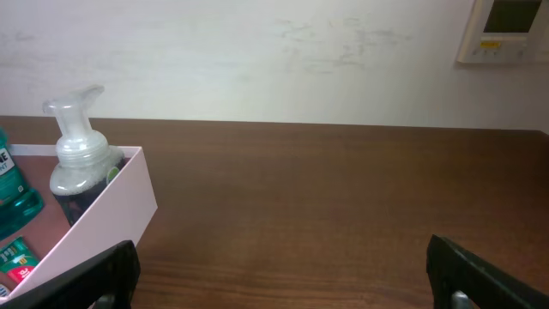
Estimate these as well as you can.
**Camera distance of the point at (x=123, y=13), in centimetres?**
53.6 centimetres from the camera.

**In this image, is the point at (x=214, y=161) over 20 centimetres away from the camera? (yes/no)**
yes

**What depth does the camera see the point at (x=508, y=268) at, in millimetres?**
Depth: 293 millimetres.

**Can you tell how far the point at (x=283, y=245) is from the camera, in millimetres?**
Around 318 millimetres.

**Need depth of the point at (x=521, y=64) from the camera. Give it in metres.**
Somewhere near 0.547 metres.

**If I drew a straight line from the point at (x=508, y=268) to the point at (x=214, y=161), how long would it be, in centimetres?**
Around 41.0 centimetres, point to point.

